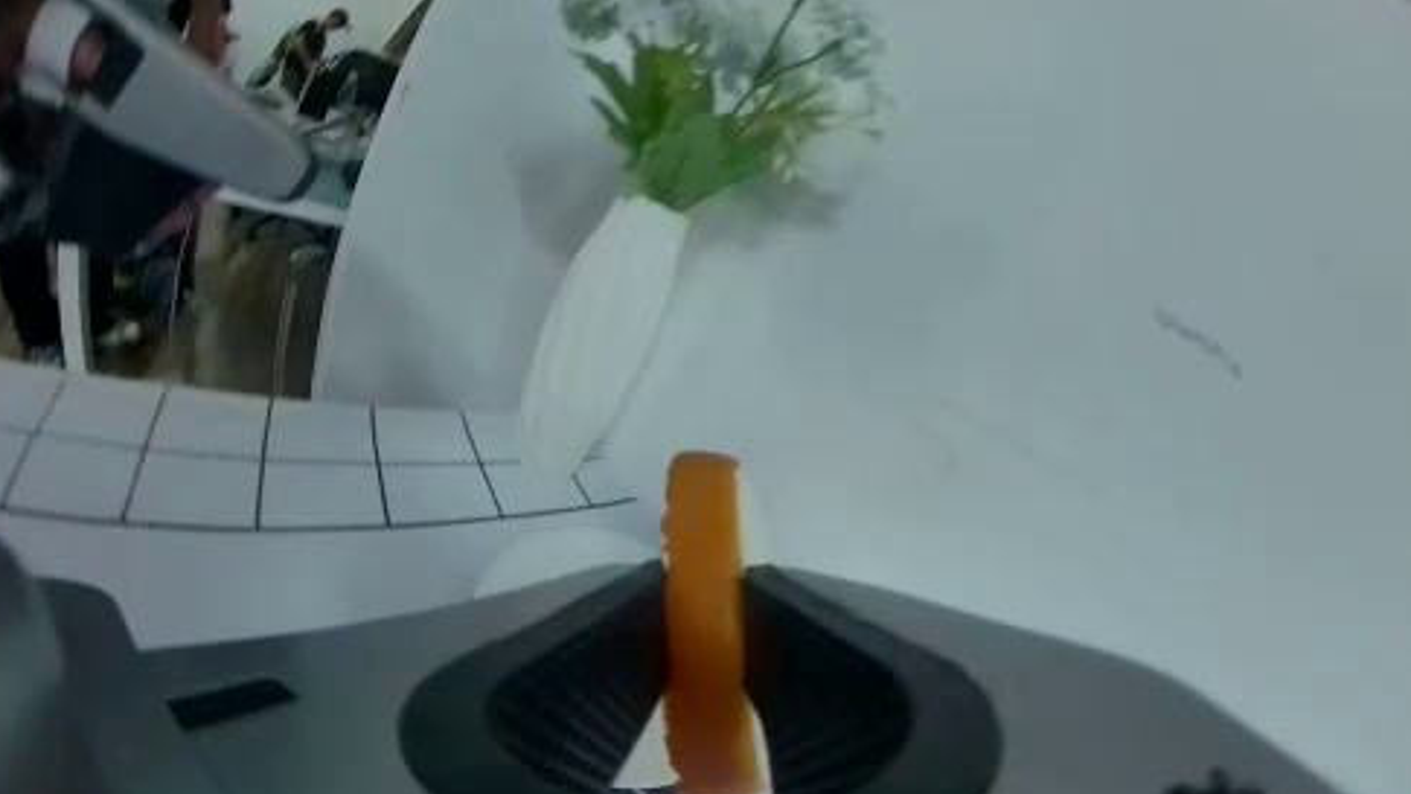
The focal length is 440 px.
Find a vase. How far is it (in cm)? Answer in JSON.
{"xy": [600, 327], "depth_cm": 27.3}
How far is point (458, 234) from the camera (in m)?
0.460
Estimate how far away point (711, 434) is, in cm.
29.7
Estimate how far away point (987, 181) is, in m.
0.206
